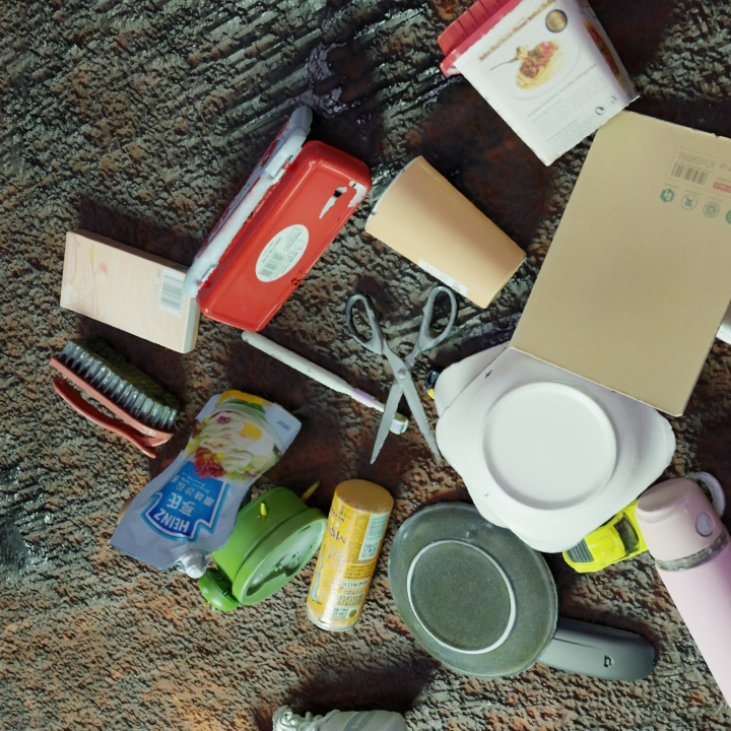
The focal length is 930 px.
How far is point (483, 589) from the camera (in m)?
0.870
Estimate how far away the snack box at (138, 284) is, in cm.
95.4
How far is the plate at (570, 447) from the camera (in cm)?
76.9
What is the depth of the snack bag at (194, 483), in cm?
88.5
